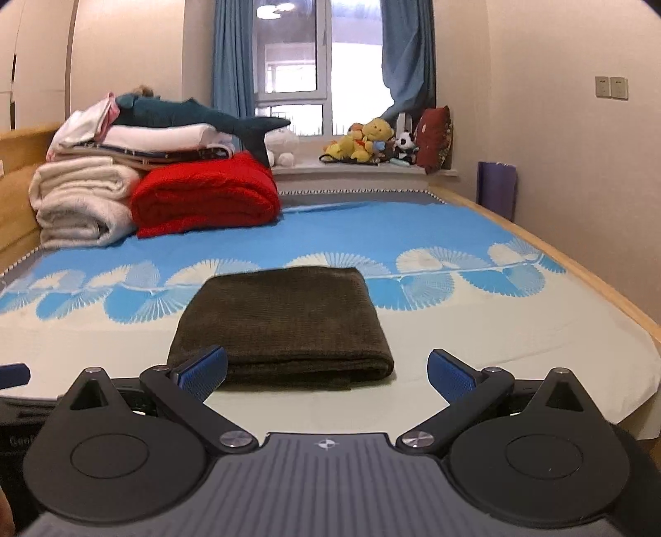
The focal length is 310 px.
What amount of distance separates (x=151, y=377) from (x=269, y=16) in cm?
273.4

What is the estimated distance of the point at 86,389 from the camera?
0.067 metres

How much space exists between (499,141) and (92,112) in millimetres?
2017

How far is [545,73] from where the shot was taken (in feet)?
2.961

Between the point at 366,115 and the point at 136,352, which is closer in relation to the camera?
the point at 136,352

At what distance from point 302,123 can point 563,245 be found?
2.014 meters

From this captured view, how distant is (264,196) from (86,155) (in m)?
0.826

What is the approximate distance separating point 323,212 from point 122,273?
80.6 centimetres

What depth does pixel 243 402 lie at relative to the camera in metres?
0.397

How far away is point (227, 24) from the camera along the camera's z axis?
157.0 cm

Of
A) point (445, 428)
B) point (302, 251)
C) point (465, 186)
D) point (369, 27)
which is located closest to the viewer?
point (445, 428)

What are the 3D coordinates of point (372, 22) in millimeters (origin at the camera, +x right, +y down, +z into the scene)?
(345, -2018, 1814)

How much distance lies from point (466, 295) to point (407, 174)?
112.1cm

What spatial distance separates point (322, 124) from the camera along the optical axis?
7.349 ft

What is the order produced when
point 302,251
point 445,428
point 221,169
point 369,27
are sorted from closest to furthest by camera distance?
point 445,428, point 302,251, point 221,169, point 369,27

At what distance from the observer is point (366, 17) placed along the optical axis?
1797 mm

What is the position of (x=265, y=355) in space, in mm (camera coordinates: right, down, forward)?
(-89, 109, 417)

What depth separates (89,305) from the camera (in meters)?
0.613

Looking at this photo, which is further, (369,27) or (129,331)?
(369,27)

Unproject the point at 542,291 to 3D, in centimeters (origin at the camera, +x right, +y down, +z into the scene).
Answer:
(53.2, 3.5, 63.8)

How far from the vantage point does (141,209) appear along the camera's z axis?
98.6 centimetres

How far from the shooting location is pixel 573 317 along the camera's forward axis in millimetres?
529

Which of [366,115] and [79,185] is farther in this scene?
[366,115]
